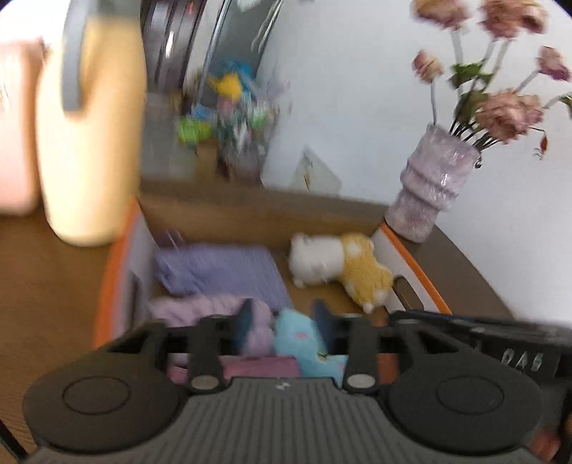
camera range to pixel (x=152, y=100) (m): 3.373
straight-line distance the blue plush at (x=304, y=343) to the pale pink cloth at (x=200, y=307) (m): 0.086
pixel (x=171, y=282) camera depth (m): 0.215
the pale pink cloth at (x=200, y=307) or pixel (x=341, y=91) nearer camera: pale pink cloth at (x=200, y=307)
the blue plush at (x=304, y=343) depth (m): 0.198
deeper of pixel (x=87, y=218) and pixel (x=294, y=19): pixel (x=294, y=19)
pixel (x=173, y=53) z distance from camera (m): 3.077
